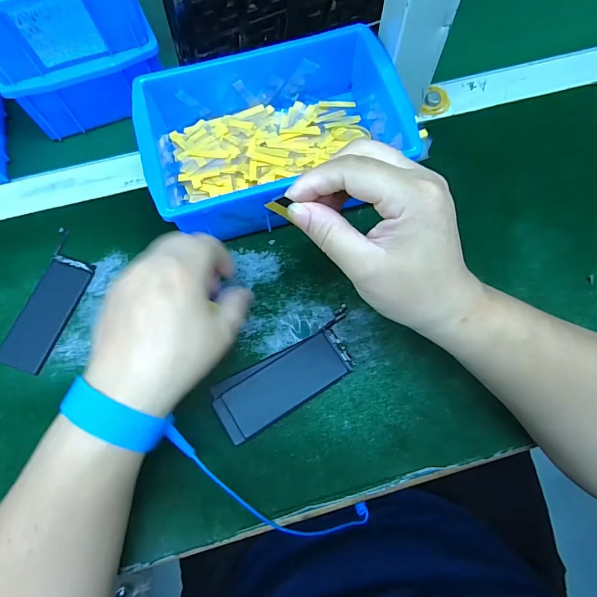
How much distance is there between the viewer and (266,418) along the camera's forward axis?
270mm

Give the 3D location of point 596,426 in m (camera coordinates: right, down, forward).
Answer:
(0.168, 0.073, 0.208)

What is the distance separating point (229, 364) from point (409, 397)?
0.453ft

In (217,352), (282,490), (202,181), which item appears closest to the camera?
(217,352)

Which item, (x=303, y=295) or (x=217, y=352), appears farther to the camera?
(x=303, y=295)

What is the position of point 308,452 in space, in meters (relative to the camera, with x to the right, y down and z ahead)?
(0.007, 0.111, 0.264)

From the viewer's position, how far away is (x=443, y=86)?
0.386 m

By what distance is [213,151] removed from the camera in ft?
1.088

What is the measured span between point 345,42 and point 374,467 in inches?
13.34

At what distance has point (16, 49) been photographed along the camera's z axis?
11.66 inches

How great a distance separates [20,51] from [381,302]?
1.092 feet

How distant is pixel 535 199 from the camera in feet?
1.124

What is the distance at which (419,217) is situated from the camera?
0.178 m

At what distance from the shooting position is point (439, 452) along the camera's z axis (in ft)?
0.858

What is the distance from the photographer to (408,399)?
0.910 ft

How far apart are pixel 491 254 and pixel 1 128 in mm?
467

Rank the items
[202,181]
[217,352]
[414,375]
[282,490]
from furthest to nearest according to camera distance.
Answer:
[202,181] > [414,375] > [282,490] > [217,352]

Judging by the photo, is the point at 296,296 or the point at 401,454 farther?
the point at 296,296

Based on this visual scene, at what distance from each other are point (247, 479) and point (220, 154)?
0.857 ft

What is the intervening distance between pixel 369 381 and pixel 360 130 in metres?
0.225

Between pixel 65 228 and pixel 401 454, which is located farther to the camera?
pixel 65 228

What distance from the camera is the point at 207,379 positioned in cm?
28.0

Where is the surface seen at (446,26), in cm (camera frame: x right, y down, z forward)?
(11.0, -20.0, 28.8)
